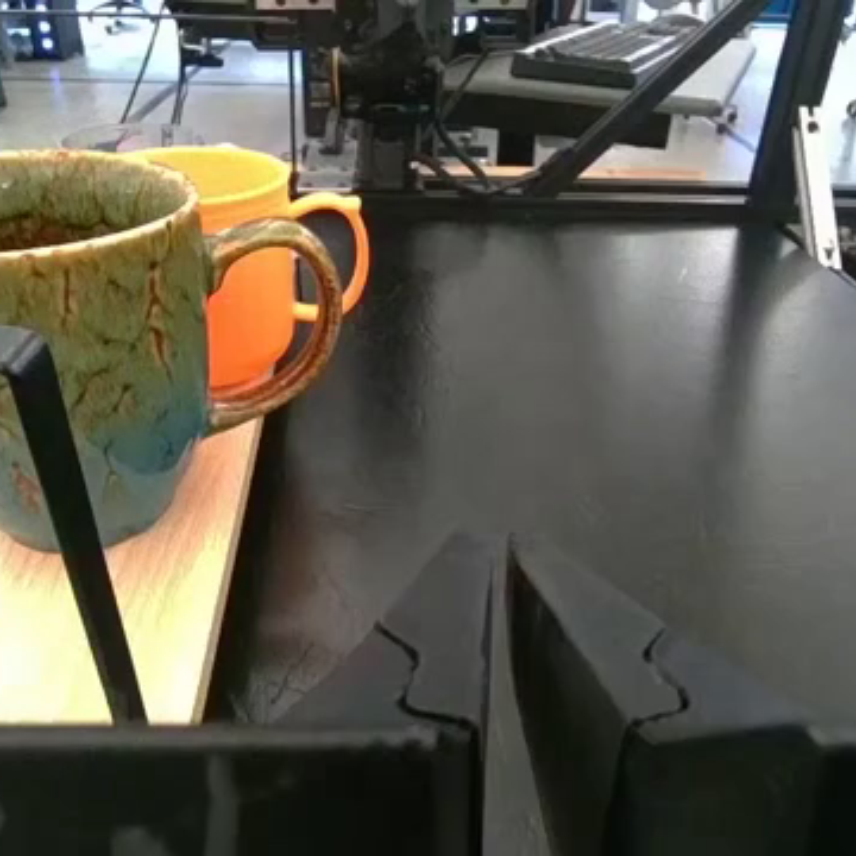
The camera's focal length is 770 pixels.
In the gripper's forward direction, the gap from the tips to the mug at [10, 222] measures 16.5 cm.
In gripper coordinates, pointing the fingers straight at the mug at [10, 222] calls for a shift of 14.9 cm left and 3.5 cm up.
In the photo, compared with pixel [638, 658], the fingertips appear higher.
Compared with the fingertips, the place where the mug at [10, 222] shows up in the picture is higher.
